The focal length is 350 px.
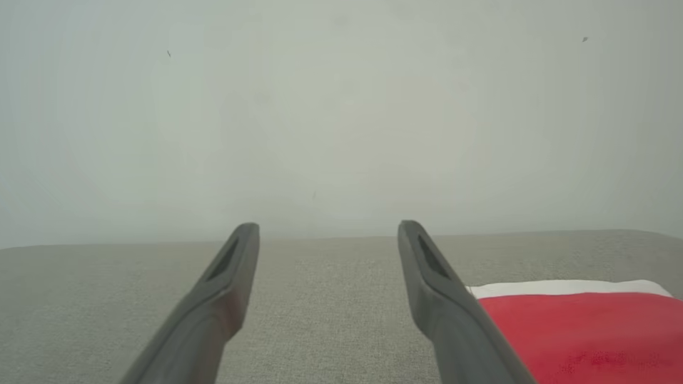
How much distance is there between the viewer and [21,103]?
0.595m

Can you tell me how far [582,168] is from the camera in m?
0.514

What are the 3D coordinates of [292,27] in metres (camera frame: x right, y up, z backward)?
(-0.066, 0.224, -0.496)

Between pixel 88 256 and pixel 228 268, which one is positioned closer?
pixel 228 268

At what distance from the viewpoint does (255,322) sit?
1.005 feet

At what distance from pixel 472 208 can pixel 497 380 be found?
1.748 feet

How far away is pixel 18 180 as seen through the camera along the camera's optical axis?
660 millimetres

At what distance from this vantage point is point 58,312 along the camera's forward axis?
345 millimetres

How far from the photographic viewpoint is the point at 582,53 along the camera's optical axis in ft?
1.511

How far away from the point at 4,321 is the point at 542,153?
698mm

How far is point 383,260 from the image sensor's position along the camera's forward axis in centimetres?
38.6

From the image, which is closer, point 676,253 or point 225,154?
point 676,253

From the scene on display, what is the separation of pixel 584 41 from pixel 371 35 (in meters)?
0.274

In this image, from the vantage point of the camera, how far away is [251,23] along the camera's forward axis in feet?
1.643

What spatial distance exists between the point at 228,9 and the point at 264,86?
0.107m

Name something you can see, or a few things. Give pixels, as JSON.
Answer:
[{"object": "red garment", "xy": [632, 360]}]

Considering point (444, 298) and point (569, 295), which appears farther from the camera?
point (569, 295)

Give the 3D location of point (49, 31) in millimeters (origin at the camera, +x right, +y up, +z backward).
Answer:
(-449, 247, -540)
